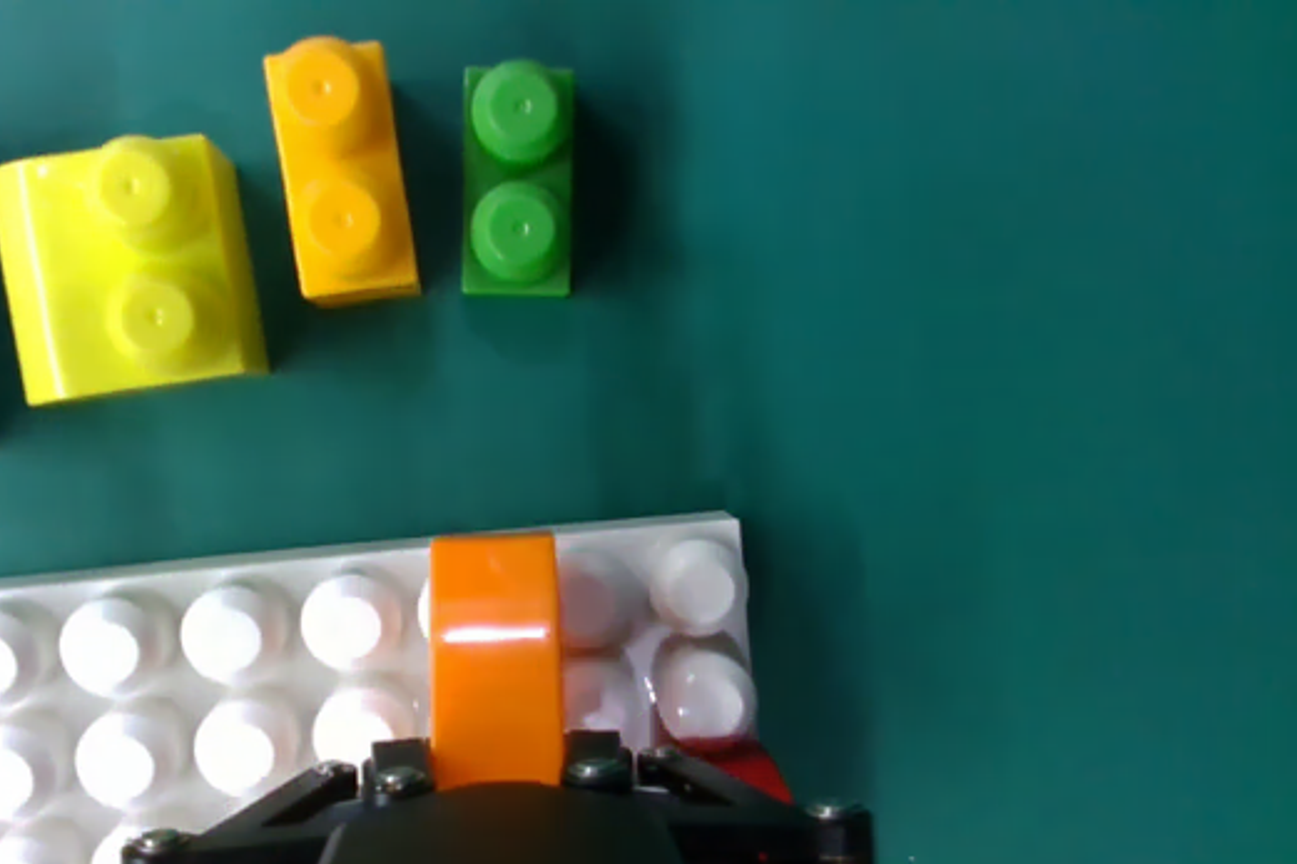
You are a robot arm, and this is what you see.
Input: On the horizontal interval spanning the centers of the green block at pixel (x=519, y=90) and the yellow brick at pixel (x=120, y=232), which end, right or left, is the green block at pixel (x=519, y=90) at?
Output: Right.
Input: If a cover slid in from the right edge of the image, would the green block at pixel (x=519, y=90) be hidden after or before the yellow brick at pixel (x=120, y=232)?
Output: Before.
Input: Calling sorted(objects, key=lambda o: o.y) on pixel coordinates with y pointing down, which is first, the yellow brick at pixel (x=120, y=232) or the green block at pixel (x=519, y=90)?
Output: The green block.
